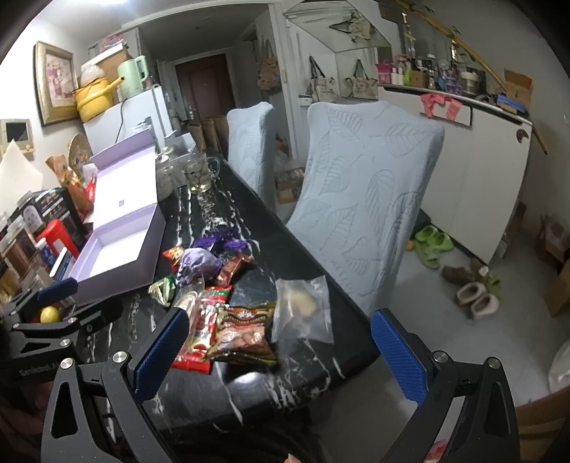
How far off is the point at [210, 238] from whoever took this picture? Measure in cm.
41
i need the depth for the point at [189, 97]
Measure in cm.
308
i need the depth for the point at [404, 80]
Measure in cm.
112
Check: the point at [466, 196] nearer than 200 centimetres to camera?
yep
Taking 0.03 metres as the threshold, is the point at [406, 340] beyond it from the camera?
yep
